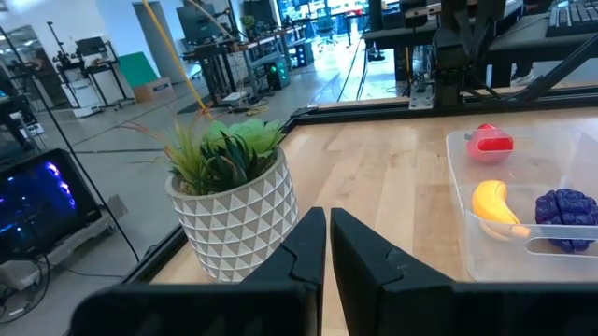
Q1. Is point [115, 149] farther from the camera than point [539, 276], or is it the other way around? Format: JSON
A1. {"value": "point [115, 149]"}

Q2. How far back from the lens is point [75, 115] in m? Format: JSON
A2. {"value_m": 5.099}

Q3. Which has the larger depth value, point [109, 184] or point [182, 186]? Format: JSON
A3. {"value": "point [109, 184]"}

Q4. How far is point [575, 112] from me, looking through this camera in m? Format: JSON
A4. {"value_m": 0.563}

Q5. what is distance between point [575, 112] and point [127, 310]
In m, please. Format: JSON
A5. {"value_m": 0.763}

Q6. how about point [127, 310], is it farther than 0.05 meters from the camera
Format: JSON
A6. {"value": false}

